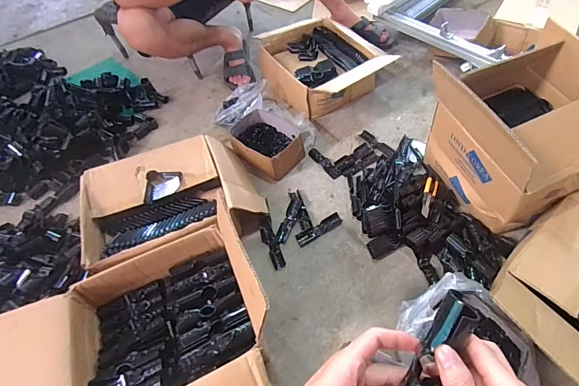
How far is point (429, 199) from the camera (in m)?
0.94
